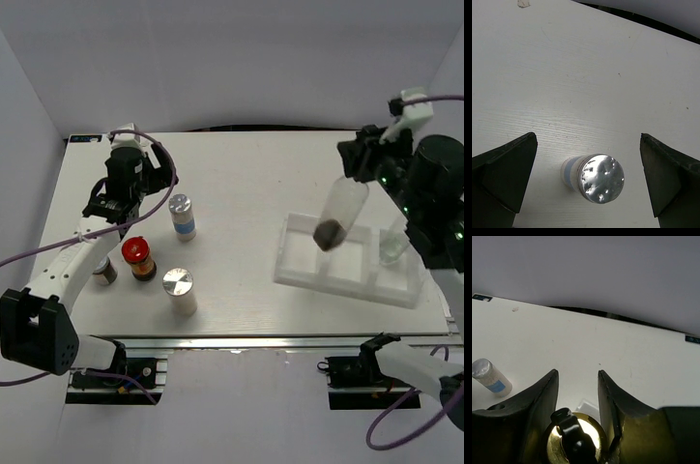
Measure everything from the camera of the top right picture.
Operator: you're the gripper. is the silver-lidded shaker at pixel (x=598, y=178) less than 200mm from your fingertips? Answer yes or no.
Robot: yes
